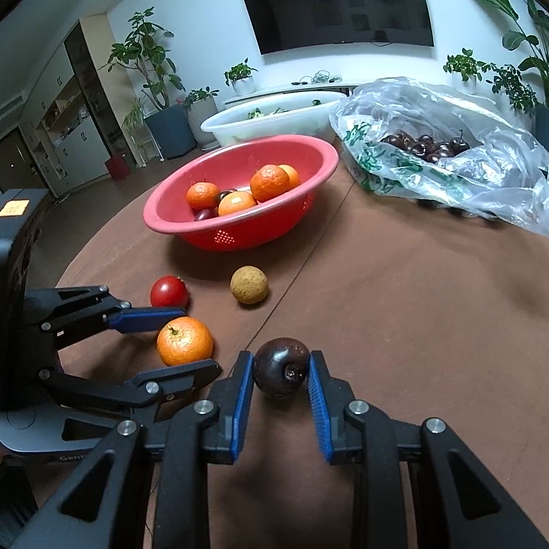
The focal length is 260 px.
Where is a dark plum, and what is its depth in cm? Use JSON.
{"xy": [281, 368], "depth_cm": 10.8}
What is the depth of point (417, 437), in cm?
6.4
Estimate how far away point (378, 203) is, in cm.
24.4
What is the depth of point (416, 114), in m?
0.235
